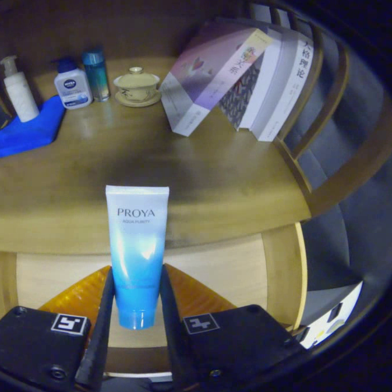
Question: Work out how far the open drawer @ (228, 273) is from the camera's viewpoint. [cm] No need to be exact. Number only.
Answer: 30

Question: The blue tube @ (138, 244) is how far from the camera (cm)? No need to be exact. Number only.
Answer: 11

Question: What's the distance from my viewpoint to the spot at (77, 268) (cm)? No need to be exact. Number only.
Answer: 24

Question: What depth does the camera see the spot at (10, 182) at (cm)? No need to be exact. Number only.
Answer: 17

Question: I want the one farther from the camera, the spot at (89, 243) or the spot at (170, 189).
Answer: spot at (170, 189)

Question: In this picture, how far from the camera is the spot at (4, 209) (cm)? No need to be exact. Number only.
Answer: 15

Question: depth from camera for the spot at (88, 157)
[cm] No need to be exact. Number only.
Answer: 23

